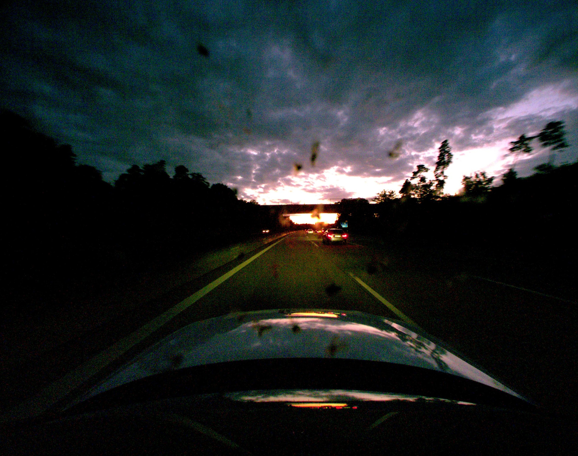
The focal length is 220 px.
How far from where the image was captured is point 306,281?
602 cm

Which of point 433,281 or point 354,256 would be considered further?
point 354,256

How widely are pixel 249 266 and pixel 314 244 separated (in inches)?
467

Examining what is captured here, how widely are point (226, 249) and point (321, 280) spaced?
19.1 ft

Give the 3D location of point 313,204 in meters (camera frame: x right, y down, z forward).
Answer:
(4.14, -4.50, 43.76)

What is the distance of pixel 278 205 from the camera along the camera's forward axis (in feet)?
144

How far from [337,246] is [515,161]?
83.6 m

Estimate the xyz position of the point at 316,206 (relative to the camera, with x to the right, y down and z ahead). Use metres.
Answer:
(4.98, -4.07, 44.78)

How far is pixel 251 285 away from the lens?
5689 millimetres

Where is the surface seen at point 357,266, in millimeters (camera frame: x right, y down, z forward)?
(2460, 1495, 8256)

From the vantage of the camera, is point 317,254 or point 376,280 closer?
point 376,280

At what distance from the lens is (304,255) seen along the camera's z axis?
1169 centimetres

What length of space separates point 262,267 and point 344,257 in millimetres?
4594

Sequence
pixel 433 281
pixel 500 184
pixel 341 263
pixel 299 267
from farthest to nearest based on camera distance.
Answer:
1. pixel 500 184
2. pixel 341 263
3. pixel 299 267
4. pixel 433 281

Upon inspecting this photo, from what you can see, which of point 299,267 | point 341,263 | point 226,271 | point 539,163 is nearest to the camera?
point 226,271

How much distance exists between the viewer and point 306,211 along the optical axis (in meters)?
45.4

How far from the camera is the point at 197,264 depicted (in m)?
7.19

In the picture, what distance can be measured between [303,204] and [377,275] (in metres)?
37.7

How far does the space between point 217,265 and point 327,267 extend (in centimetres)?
430

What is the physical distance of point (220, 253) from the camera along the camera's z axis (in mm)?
9380

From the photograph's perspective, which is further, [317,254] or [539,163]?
[539,163]

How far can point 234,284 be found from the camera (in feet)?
18.9

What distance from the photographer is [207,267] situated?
25.2 ft
